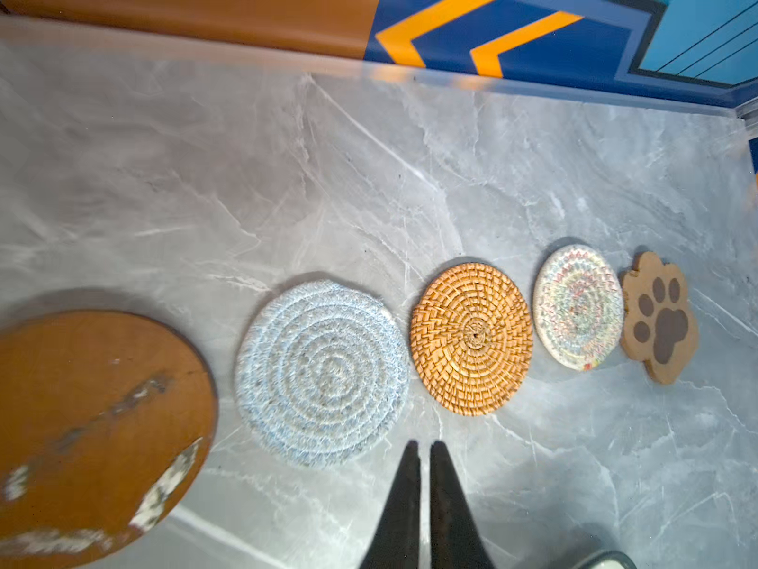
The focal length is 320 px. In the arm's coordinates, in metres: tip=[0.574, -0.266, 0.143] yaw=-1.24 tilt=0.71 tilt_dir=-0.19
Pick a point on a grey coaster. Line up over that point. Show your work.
Grey coaster: pixel (322, 371)
Going straight down, the gripper lands at: (349, 390)
Error right in the image ~ -0.017 m
Error up in the image ~ 0.011 m
Image right, in the arm's axes = (cos(yaw), sin(yaw)) = (cos(-1.24), sin(-1.24)) = (0.325, -0.946)
Image up, in the arm's axes = (-sin(yaw), cos(yaw)) = (0.946, 0.325)
Move = error right * image right + error up * image up = -0.017 * (0.325, -0.946) + 0.011 * (0.946, 0.325) = (0.005, 0.020) m
New position = tip + move = (0.574, -0.266) + (0.005, 0.020) = (0.579, -0.246) m
Length of the move = sqrt(0.005**2 + 0.020**2) = 0.021 m
Lined up already (within 0.02 m)? 0.021 >= 0.02, so no
